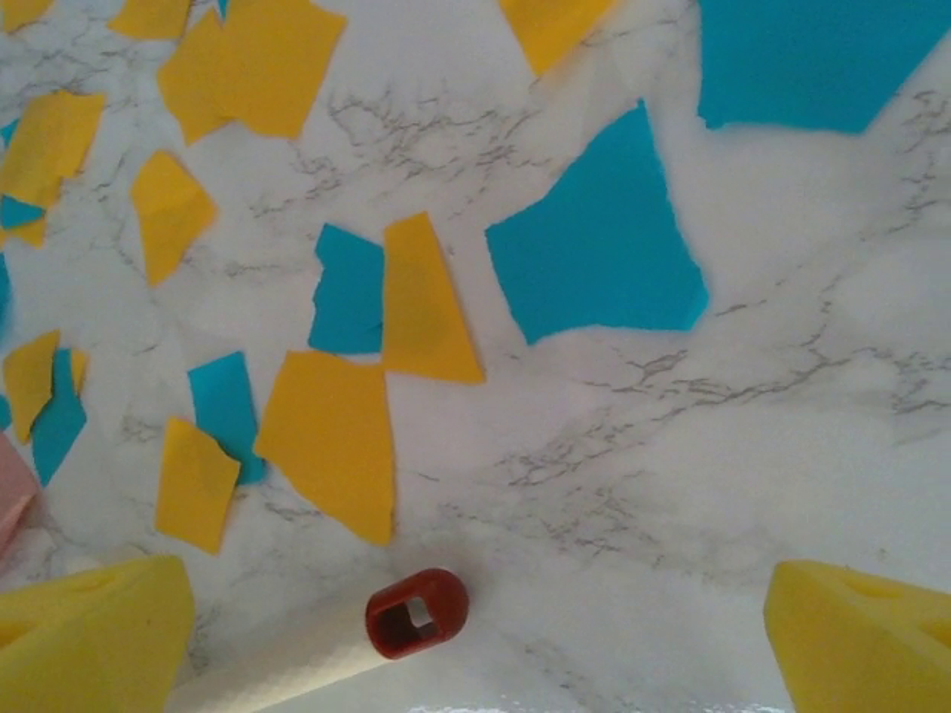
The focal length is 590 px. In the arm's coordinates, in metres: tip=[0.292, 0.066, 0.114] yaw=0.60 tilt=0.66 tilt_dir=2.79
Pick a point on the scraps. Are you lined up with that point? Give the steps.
Scraps: at (595, 245)
Going straight down, the gripper lands at: (611, 501)
Gap right in the picture ≈ -0.003 m
Gap up in the picture ≈ 0.083 m
Picture right, in the arm's axes = (cos(yaw), sin(yaw)) = (cos(0.60), sin(0.60)) = (0.825, 0.565)
Picture up, in the arm's axes = (-sin(yaw), cos(yaw)) = (-0.565, 0.825)
Move = gap right × picture right + gap up × picture up = -0.003 × (0.825, 0.565) + 0.083 × (-0.565, 0.825) = (-0.049, 0.067) m
Target = tip + move = (0.292, 0.066) + (-0.049, 0.067) = (0.243, 0.133) m
Distance to move = √((-0.049)² + 0.067²) = 0.083 m
Lined up (within 0.02 m)? 0.083 ≥ 0.02, so no
